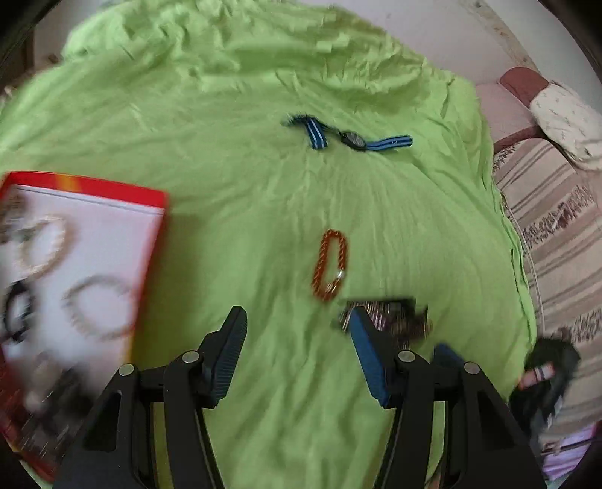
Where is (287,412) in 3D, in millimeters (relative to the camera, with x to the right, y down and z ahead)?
(-9, 120, 143)

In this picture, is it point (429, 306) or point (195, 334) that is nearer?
point (195, 334)

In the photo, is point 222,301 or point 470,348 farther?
point 470,348

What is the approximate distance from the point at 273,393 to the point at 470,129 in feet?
1.853

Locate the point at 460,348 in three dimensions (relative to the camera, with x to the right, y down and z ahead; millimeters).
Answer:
(203, 121, 221)

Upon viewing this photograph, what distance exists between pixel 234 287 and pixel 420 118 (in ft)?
1.546

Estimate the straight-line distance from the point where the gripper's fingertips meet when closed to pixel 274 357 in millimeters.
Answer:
58

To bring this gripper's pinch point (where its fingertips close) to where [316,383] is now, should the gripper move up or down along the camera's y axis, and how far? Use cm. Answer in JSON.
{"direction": "down", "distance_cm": 6.9}

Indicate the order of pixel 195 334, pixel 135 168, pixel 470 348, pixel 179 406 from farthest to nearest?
pixel 470 348
pixel 135 168
pixel 195 334
pixel 179 406

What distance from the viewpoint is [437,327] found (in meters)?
0.224

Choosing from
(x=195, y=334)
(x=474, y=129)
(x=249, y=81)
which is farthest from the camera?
(x=474, y=129)

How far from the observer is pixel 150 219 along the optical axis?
0.555ft

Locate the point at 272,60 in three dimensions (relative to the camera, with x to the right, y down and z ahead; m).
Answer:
(-0.046, -0.329, 0.295)

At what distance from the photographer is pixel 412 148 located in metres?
0.364

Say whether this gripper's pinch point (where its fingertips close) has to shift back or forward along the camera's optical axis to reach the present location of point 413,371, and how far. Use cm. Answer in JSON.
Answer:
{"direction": "back", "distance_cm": 6.6}

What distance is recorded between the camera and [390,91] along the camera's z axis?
33.9 centimetres

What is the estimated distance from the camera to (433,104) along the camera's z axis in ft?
1.146

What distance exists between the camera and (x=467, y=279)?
27.6cm

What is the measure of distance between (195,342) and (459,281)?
32.7cm

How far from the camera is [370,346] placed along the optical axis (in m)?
0.084

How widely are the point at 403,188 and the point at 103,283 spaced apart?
0.383 m

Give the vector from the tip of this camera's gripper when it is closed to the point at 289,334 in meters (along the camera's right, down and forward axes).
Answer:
(-0.007, 0.030, 0.044)

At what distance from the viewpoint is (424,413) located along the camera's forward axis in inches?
1.82

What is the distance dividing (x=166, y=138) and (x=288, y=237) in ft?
0.608

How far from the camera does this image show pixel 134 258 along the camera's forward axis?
15.0 cm

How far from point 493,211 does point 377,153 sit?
0.314 meters

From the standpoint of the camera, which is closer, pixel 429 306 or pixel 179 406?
pixel 179 406
